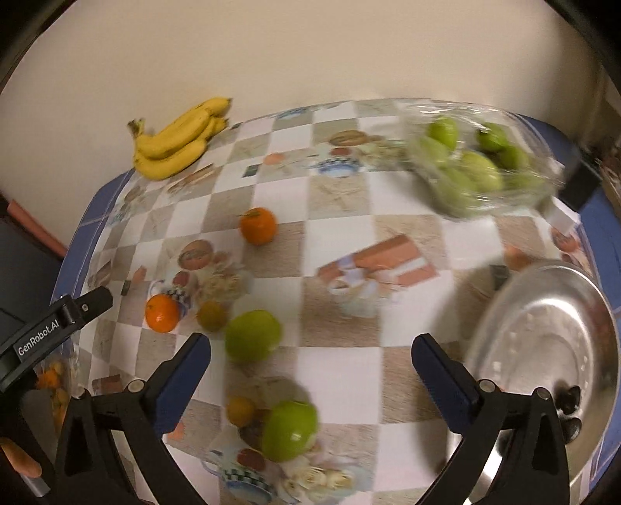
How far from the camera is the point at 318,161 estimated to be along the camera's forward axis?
26.8cm

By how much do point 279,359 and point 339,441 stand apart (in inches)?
3.25

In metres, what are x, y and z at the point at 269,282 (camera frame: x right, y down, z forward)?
(-0.036, 0.014, 0.214)

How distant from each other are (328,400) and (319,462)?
5.4 cm

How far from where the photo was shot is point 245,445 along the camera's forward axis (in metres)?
0.153

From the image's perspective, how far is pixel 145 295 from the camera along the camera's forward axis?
0.247m

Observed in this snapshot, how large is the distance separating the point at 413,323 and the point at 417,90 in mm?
373

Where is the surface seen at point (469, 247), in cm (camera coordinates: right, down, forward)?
(14.7, -1.8, 18.2)

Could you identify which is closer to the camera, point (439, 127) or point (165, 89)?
point (439, 127)

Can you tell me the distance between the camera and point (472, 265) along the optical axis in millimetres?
175

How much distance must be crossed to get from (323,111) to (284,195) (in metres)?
0.185

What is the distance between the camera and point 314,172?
261 mm

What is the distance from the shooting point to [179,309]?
0.225 m

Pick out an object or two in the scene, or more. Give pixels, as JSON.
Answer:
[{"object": "metal bowl", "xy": [543, 350]}]

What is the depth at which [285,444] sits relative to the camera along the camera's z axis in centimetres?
12.4

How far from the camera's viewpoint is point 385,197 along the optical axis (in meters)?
0.225

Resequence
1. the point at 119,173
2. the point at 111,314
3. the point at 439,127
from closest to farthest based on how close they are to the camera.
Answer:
the point at 439,127
the point at 111,314
the point at 119,173

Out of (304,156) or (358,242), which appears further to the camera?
(304,156)
